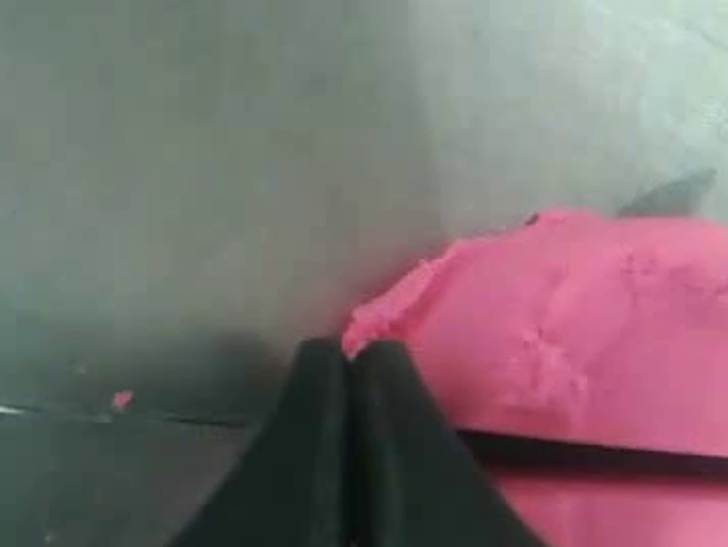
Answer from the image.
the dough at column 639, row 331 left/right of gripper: right
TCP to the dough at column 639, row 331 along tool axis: 20 millimeters
